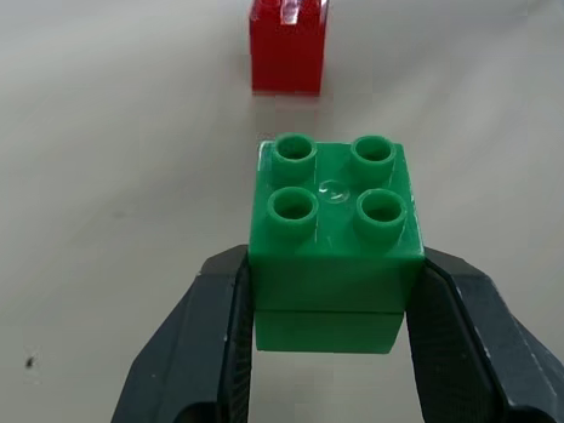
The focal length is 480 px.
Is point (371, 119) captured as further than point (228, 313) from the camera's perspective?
Yes

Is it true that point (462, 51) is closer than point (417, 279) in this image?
No

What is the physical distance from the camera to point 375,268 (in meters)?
0.09

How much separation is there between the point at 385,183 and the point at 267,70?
0.462 feet

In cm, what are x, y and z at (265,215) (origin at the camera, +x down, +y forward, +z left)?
(0.1, 9.3, 0.3)

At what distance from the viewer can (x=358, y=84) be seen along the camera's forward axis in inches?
8.92

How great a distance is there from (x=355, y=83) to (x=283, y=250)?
159 mm

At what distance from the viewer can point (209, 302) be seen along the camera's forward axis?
0.246 ft

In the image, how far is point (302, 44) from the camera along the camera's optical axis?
0.691 ft

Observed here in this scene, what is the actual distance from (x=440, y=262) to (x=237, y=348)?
3.9 cm

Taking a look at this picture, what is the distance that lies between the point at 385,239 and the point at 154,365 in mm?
45

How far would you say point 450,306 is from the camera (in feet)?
0.24

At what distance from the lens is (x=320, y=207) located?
0.304 ft

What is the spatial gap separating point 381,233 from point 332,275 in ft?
0.04

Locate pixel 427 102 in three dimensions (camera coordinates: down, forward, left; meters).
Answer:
(-0.050, 0.218, -0.066)

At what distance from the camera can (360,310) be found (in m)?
0.10

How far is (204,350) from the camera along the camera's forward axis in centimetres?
6.5

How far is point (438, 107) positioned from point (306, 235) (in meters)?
0.15

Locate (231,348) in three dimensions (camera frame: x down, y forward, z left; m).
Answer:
(0.020, 0.068, 0.007)

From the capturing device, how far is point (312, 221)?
0.09 metres

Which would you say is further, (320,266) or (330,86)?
(330,86)
